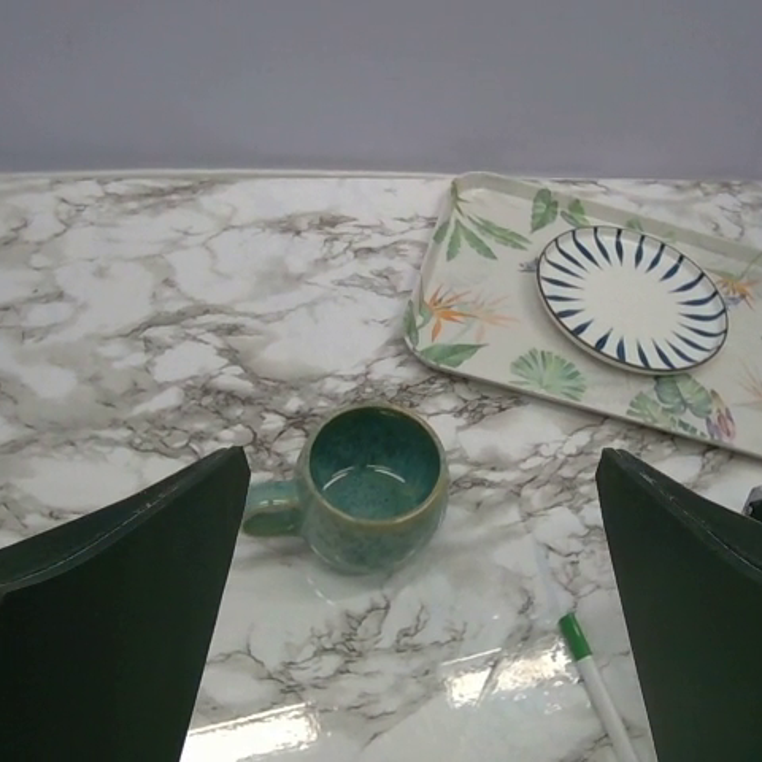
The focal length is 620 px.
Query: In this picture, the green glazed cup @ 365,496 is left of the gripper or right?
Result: left
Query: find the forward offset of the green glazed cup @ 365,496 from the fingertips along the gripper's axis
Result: ~15.5 centimetres
